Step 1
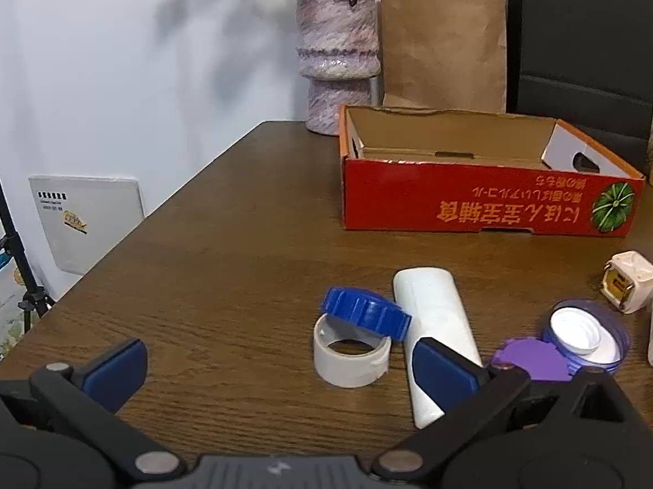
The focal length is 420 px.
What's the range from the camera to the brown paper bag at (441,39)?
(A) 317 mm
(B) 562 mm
B

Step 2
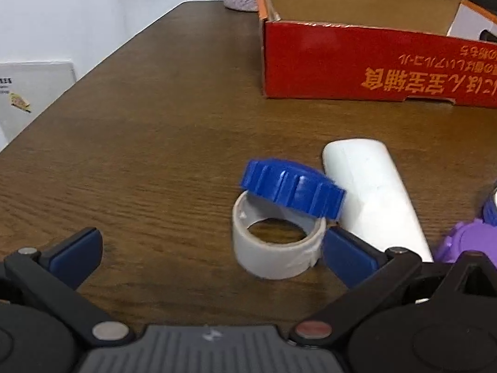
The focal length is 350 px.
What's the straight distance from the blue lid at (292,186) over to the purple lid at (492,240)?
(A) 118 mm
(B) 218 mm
A

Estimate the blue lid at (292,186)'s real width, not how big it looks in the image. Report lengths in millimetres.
21 mm

